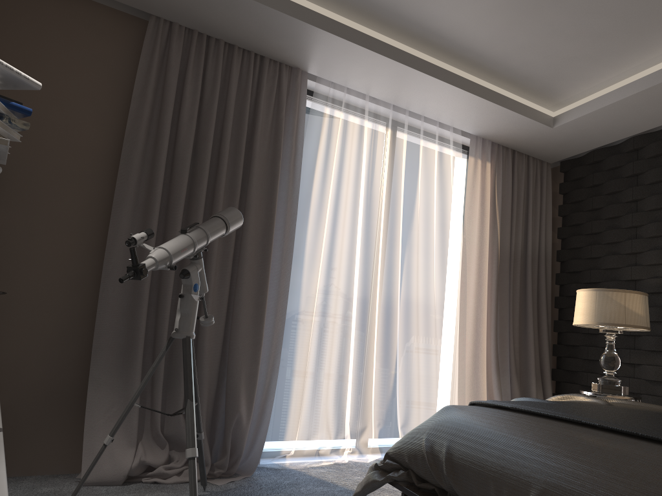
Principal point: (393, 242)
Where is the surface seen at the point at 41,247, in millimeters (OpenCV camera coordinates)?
(-1790, 24, 2888)

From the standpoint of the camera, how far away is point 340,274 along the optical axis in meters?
3.81

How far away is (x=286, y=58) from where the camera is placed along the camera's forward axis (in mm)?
3595

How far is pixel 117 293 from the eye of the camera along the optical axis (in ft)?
9.74

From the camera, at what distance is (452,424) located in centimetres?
215

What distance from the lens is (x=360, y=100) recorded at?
4.04m

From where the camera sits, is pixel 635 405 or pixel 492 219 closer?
pixel 635 405

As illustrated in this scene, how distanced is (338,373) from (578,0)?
2.64 metres

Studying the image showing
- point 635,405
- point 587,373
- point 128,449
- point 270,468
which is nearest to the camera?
point 635,405

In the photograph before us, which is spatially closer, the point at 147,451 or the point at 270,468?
the point at 147,451

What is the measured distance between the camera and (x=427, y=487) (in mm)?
2122

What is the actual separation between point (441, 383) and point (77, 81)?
3.07m

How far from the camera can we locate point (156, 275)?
3.13 metres

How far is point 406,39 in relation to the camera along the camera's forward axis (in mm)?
3590

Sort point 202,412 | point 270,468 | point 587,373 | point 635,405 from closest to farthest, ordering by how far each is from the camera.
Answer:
point 635,405 < point 202,412 < point 270,468 < point 587,373

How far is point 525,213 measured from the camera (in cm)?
493

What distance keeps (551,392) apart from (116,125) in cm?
367

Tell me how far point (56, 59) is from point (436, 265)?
2758mm

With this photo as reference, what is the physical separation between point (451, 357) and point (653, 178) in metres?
1.97

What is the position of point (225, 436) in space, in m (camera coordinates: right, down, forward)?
(-0.90, 1.05, 3.06)

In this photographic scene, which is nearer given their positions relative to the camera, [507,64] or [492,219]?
[507,64]

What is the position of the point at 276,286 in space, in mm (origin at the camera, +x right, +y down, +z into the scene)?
(-709, 267, 3439)

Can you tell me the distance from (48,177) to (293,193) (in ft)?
4.36
